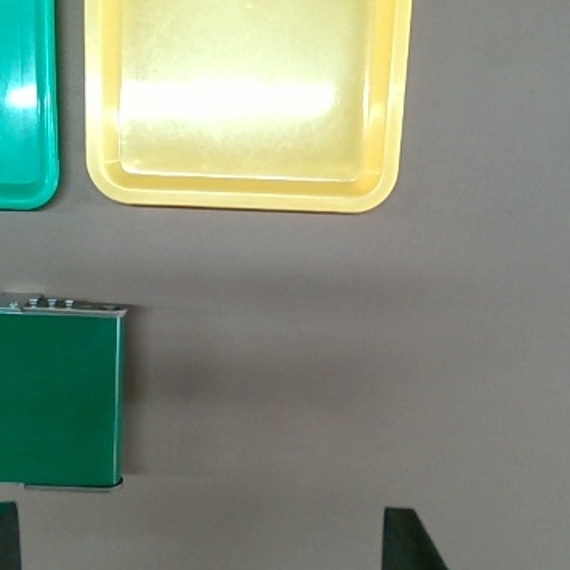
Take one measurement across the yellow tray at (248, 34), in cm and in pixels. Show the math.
Physical size ~ 26.3 cm
Edge pixels: (87, 61), (405, 61)
Size in pixels = 405 - 87 = 318 px
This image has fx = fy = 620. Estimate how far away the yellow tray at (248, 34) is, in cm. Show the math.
Distance = focal length * physical size / size in pixels = 620 * 26.3 / 318 = 51.3 cm
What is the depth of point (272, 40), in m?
0.53
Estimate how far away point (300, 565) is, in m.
0.62
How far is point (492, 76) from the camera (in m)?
0.54
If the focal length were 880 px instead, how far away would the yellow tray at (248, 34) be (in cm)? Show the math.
Distance = focal length * physical size / size in pixels = 880 * 26.3 / 318 = 72.8 cm
